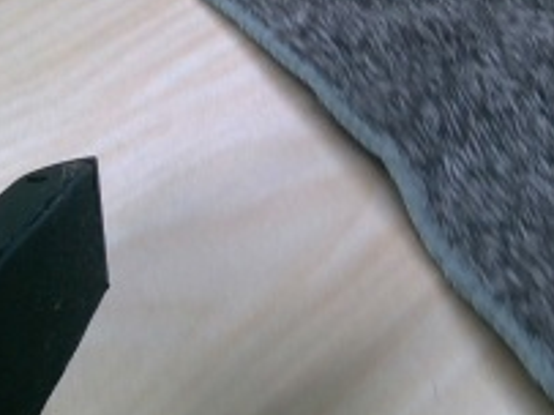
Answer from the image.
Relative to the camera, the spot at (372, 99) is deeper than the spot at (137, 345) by 1.1 inches.
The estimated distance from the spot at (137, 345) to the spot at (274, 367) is 1.2 inches.
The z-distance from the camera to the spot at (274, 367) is 5.5 inches.
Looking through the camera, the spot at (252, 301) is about 5.7 inches away.
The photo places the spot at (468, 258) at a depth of 6.0 inches.
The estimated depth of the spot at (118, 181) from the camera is 6.0 inches.
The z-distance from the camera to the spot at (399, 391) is 5.5 inches.
